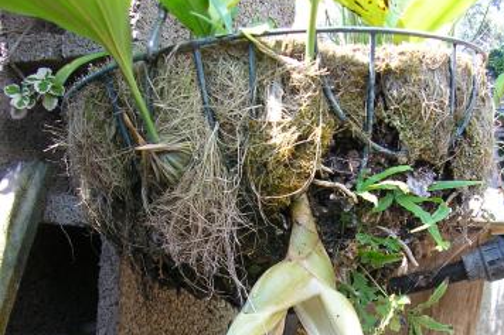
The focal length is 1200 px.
Going straight from the hanging orchid pot located at (x=282, y=150) to the point at (x=135, y=208) covers 0.134m.
The depth of the hanging orchid pot located at (x=282, y=150) is 0.808m.
From the lens, the basket wire frame located at (x=326, y=85) is about 0.809m away.
The estimated distance from the hanging wire basket located at (x=256, y=110) to the basket wire frame located at (x=326, y=85) is 0.050m.
The hanging wire basket located at (x=256, y=110) sits 0.818m from the camera.
